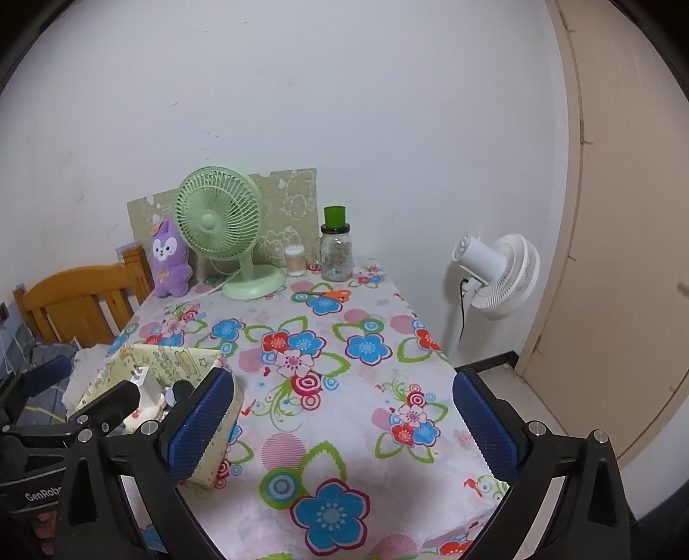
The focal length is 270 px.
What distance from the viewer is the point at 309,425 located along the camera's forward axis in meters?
0.323

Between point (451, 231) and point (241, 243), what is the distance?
0.670 metres

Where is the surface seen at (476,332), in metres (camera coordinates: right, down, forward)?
(0.622, 0.174, 1.107)

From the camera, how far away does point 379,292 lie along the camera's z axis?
0.632 metres

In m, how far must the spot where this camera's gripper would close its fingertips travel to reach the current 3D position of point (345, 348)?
0.338

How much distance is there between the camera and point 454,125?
65.0 centimetres

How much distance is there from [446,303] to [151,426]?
40.65 inches

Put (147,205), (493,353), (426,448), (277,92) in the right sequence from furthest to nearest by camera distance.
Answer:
(493,353), (147,205), (277,92), (426,448)

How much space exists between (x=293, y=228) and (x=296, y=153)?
0.219m

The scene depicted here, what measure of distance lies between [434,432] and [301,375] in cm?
22.1

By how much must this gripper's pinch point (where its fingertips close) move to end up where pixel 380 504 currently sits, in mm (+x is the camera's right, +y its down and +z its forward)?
(41, 193, 93)

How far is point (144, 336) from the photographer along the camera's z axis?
48.7cm

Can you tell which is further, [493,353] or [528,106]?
[493,353]

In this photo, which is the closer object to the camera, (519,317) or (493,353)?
(519,317)

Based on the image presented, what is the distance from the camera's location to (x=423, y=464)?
26.2 cm

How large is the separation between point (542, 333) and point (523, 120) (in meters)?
0.985

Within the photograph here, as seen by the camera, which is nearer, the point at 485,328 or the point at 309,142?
the point at 309,142

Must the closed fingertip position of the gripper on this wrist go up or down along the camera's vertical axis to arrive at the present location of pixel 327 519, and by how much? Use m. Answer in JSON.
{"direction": "down", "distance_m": 0.203}

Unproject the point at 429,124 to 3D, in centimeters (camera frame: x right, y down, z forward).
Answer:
(26.4, -51.0, 64.4)

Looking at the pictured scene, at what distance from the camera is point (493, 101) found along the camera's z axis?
61.0 cm

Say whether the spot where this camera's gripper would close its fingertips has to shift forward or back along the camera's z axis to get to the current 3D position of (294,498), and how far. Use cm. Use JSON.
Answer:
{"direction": "forward", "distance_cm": 10.1}

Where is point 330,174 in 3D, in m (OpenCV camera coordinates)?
(-0.032, -0.337, 0.685)

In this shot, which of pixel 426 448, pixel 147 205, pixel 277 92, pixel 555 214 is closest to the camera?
pixel 426 448

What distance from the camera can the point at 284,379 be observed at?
39.5cm

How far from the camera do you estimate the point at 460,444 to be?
0.279 meters

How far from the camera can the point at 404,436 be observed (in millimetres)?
302

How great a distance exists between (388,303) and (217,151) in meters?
0.603
